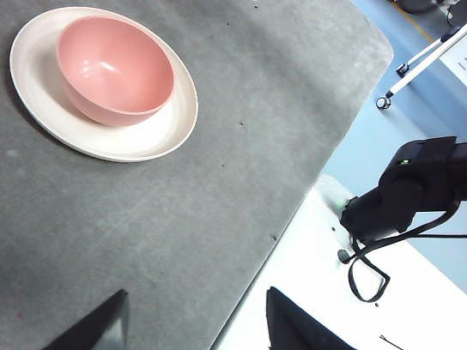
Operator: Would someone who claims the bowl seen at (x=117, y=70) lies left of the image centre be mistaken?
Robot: no
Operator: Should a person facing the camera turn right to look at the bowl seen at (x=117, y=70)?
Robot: yes
